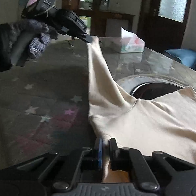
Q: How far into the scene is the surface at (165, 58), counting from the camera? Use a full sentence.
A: The camera depth at the surface at (165, 58) is 24.1 inches.
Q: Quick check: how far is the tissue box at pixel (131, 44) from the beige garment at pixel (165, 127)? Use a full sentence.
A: The straight-line distance between the tissue box at pixel (131, 44) and the beige garment at pixel (165, 127) is 16.5 inches.
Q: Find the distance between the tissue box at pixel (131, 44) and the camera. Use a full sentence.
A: The camera's distance to the tissue box at pixel (131, 44) comes out to 22.5 inches.
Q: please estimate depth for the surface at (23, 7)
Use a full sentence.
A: The z-distance from the camera to the surface at (23, 7) is 130.4 inches.
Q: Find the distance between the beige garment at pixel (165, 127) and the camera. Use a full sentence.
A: From the lens, the beige garment at pixel (165, 127) is about 9.9 inches away.
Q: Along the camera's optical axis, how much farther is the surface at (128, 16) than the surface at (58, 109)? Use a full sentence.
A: Subtracting the depth of the surface at (58, 109) from that of the surface at (128, 16) gives 77.6 inches.
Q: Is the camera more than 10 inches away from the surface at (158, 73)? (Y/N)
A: Y
